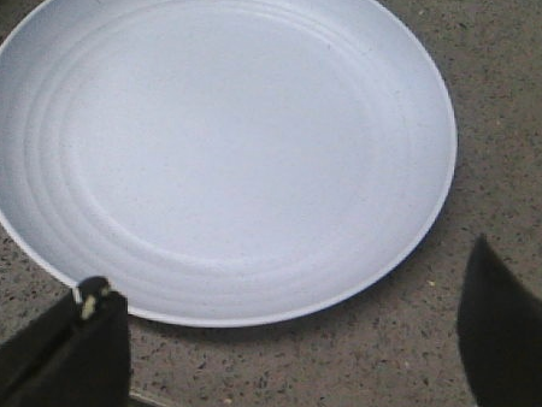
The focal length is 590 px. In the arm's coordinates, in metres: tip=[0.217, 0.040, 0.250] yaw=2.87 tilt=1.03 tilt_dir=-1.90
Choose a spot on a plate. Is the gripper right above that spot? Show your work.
Plate: pixel (216, 130)
Where the gripper would land: below the picture
Error right in the picture ≈ -0.025 m
Error up in the picture ≈ 0.156 m
Picture right, in the arm's axes = (cos(yaw), sin(yaw)) = (cos(2.87), sin(2.87)) = (-0.963, 0.268)
Picture up, in the arm's axes = (-sin(yaw), cos(yaw)) = (-0.268, -0.963)
Move = error right * picture right + error up * picture up = -0.025 * (-0.963, 0.268) + 0.156 * (-0.268, -0.963) = (-0.018, -0.157) m
New position = tip + move = (0.217, 0.040) + (-0.018, -0.157) = (0.199, -0.117) m
Distance to move = sqrt((-0.018)^2 + (-0.157)^2) = 0.158 m
Lined up (within 0.02 m)? 0.158 >= 0.02, so no
